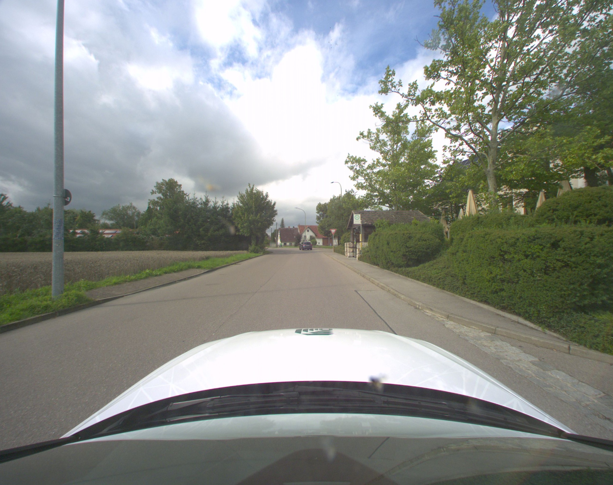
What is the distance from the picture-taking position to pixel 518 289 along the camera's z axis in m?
3.77

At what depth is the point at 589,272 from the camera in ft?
10.3

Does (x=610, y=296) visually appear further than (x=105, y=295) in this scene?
No

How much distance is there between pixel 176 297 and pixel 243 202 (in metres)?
25.7

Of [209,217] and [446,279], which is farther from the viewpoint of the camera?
[209,217]

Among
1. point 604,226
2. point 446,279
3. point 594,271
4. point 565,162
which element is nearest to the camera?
point 594,271

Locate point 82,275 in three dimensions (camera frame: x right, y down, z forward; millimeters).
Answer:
(-7639, 1129, 7667)

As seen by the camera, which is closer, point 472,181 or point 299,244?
point 472,181

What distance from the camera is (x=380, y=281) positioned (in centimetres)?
798

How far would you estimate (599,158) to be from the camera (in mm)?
7536

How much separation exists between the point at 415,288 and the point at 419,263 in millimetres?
2408

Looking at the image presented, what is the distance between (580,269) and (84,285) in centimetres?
1143

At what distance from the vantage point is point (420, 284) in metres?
7.19

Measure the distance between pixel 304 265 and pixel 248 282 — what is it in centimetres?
651

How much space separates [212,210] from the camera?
115ft

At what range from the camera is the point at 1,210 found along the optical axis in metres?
33.9

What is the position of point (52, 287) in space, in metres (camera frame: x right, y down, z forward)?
(-6.99, 1.25, 6.22)

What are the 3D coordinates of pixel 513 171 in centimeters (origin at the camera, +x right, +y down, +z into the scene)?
(813, -274, 919)

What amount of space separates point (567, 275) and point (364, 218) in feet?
45.9

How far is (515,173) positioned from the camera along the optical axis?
9.45m

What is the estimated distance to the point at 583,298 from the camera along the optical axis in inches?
126

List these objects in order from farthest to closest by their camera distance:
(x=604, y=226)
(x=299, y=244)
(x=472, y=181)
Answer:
(x=299, y=244) > (x=472, y=181) > (x=604, y=226)

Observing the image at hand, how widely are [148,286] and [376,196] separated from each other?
2082 cm
